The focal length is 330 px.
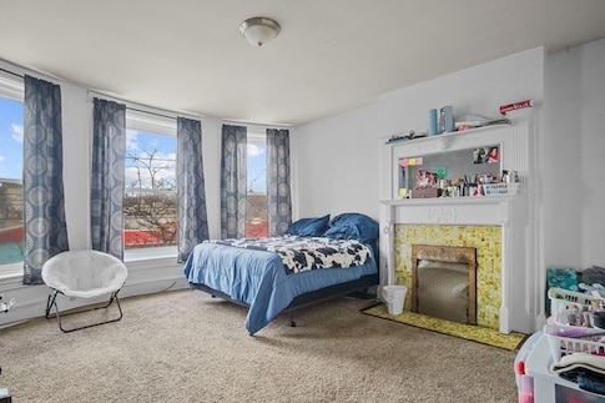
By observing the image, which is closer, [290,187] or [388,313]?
[388,313]

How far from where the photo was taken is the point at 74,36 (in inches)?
99.3

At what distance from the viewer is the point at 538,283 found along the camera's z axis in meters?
3.13

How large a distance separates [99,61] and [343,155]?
3.28m

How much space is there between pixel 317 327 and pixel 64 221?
2.91 meters

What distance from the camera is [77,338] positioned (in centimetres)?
263

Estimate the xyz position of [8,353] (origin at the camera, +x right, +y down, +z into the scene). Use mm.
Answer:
(-2282, 1178, 2266)

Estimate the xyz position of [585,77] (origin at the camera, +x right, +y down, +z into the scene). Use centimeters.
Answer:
(239, -105, 319)

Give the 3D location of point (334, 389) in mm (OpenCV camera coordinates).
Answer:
(186, 1158, 2017)

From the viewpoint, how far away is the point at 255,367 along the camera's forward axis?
227 centimetres

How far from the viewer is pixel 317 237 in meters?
4.48

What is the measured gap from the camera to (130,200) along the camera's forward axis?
426 centimetres

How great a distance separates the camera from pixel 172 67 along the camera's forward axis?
3.17 metres

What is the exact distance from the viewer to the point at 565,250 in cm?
322

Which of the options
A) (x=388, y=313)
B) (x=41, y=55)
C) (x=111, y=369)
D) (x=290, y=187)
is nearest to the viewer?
(x=111, y=369)

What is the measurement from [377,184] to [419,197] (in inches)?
34.5

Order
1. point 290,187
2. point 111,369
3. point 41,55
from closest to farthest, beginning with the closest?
point 111,369, point 41,55, point 290,187

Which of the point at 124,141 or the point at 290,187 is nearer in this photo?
the point at 124,141

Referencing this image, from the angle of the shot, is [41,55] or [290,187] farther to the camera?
[290,187]

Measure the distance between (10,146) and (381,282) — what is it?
14.4 ft

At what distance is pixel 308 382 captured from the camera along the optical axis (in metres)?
2.10

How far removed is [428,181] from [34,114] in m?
4.22

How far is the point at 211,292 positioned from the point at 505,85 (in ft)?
11.8
